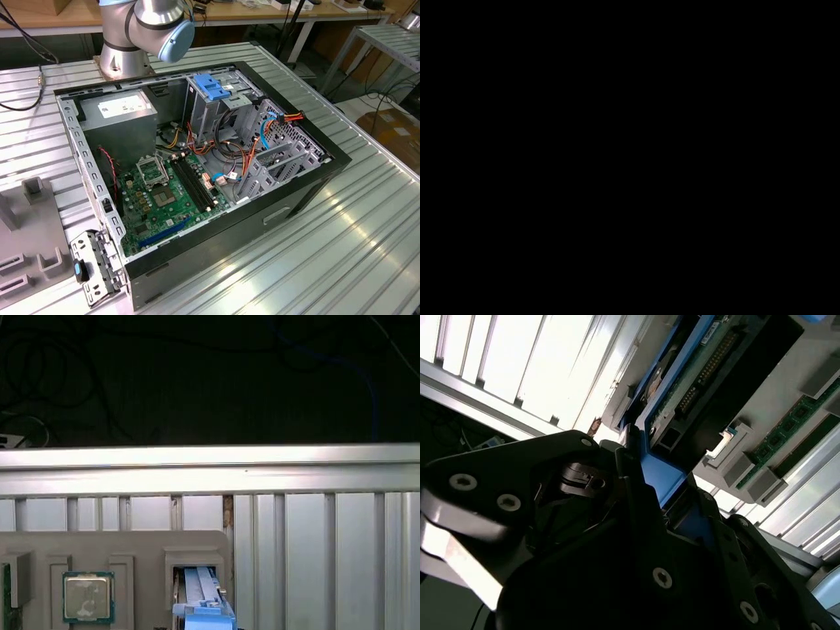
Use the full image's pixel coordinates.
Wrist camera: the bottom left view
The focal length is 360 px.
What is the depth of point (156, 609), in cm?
27.0
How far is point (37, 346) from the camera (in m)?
1.095
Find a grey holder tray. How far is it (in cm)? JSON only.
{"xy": [146, 553], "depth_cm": 26.9}
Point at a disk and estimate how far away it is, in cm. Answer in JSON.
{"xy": [205, 629], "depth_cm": 13.0}
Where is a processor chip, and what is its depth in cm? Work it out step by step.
Pixel: (87, 598)
Endpoints: (88, 572), (88, 623)
Size in the image = 623 − 572 = 51 px
Real size ≈ 3.7 cm
Distance from the camera = focal length × real size / size in the image = 360 × 3.7 / 51 = 26.1 cm
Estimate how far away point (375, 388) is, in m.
1.110
